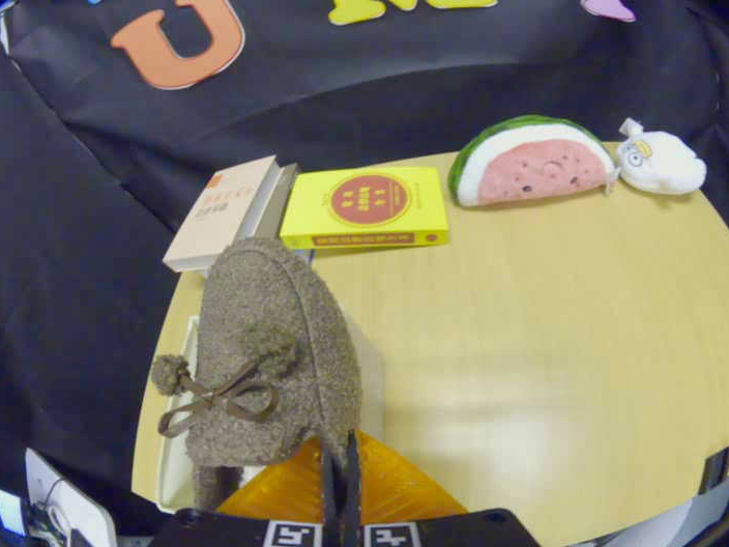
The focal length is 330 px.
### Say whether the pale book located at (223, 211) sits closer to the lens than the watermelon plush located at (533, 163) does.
no

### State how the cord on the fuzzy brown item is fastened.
Tied in a bow

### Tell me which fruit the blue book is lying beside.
The book lying beside the watermelon plush is yellow, not blue.

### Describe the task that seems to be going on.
The gripper seems to be moving a fuzzy brown hat into or out of a pale box.

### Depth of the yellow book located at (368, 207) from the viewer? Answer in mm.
In camera coordinates, the yellow book located at (368, 207) has a depth of 539 mm.

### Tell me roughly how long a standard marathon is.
A standard marathon is about 42.2 kilometres long.

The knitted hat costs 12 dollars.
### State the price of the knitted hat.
The knitted hat costs 12 dollars.

